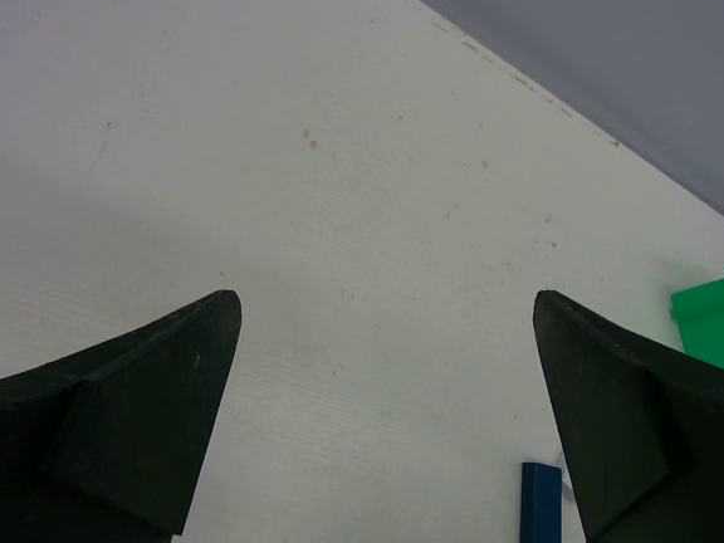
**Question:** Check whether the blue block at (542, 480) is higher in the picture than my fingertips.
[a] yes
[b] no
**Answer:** b

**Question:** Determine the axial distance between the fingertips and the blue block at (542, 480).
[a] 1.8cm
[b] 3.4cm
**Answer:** b

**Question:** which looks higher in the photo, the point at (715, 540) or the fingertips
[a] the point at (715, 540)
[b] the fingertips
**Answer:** b

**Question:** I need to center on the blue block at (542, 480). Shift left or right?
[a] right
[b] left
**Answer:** a

